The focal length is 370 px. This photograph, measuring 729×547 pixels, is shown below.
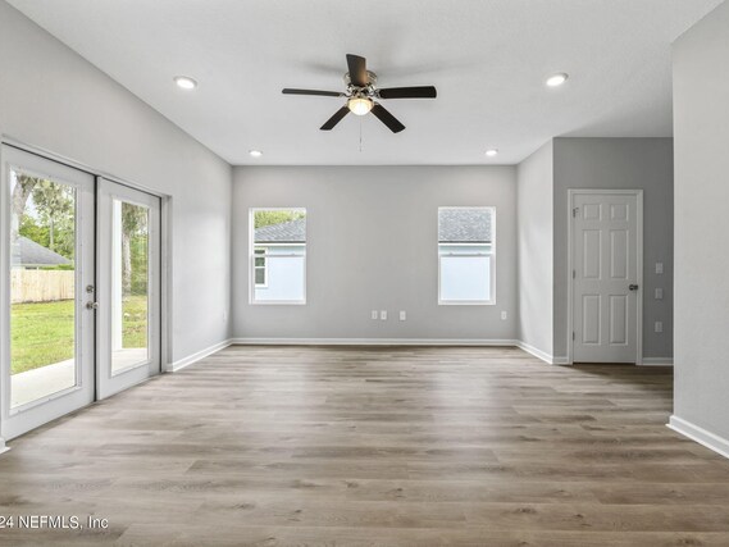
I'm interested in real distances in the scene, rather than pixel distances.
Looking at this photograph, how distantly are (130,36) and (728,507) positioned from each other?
184 inches

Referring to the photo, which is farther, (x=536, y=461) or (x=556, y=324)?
(x=556, y=324)

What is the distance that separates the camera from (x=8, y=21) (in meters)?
2.48

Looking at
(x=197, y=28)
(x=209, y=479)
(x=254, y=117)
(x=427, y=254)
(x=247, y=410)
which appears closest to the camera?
(x=209, y=479)

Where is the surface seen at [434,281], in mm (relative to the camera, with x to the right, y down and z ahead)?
(1156, 126, 5975)

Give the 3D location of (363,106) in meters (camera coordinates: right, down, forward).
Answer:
(-0.01, -1.39, 3.10)

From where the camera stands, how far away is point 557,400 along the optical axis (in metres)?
3.35

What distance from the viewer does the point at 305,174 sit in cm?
611

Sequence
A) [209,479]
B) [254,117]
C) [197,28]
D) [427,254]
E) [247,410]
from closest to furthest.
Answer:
[209,479] < [197,28] < [247,410] < [254,117] < [427,254]

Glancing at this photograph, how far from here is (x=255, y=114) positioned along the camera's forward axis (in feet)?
13.4

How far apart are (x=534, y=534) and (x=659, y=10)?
3250mm

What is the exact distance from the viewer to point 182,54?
9.84 feet

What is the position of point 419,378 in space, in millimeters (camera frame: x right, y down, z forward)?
(617, 1165, 4075)

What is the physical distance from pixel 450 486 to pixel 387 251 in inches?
170

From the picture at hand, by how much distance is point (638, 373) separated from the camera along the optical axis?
14.0 ft

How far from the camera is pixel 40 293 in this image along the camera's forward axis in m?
2.86

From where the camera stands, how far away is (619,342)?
470 cm

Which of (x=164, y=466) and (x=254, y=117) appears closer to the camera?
(x=164, y=466)

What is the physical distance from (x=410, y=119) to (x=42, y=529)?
14.0ft

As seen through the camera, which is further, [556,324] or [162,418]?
[556,324]

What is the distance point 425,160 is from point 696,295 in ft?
13.0

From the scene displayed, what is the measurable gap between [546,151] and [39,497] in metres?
5.79

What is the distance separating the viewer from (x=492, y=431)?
8.82 feet
